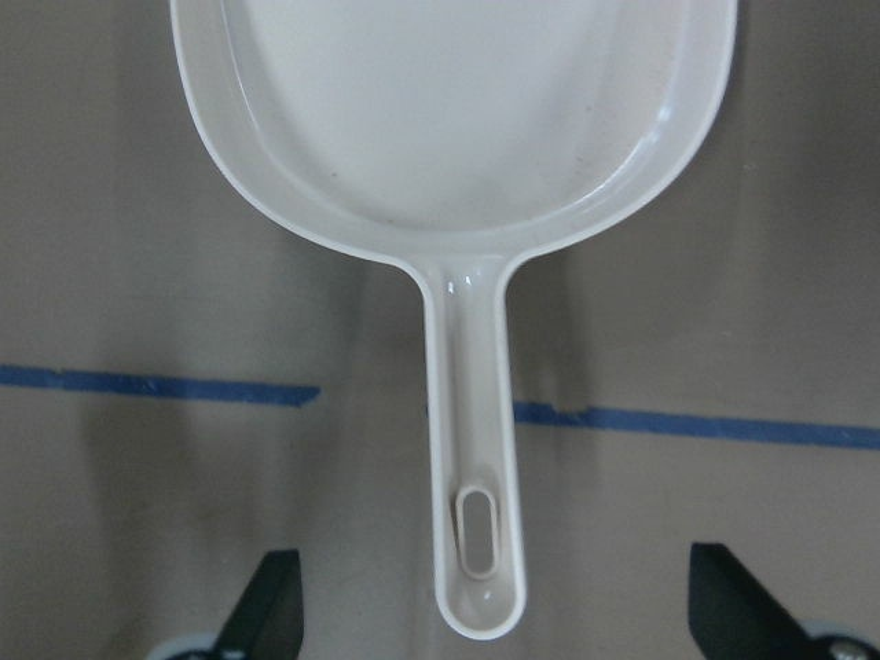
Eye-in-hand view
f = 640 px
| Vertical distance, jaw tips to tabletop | 13.6 centimeters |
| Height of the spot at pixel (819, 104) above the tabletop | 0.0 centimeters |
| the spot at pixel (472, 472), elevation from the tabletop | 7.0 centimeters |
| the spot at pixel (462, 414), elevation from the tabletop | 6.7 centimeters |
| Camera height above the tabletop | 29.4 centimeters |
